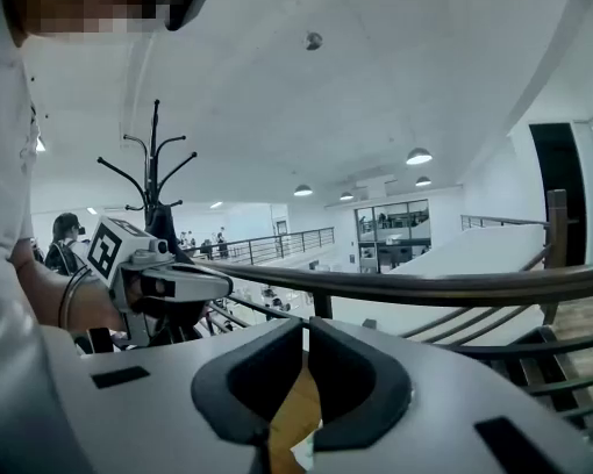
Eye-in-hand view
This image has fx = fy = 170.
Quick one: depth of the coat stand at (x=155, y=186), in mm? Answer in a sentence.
The camera sees the coat stand at (x=155, y=186) at a depth of 579 mm.
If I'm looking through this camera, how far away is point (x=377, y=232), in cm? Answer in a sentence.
Point (x=377, y=232) has a depth from the camera of 622.0 cm.
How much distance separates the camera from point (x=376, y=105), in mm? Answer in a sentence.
The distance between the lens and point (x=376, y=105) is 2773 mm.
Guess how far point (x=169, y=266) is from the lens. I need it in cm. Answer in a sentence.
Measured from the camera, point (x=169, y=266) is 21.2 cm away.
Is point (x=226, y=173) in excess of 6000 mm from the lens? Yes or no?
no
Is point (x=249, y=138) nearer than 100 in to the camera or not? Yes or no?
no
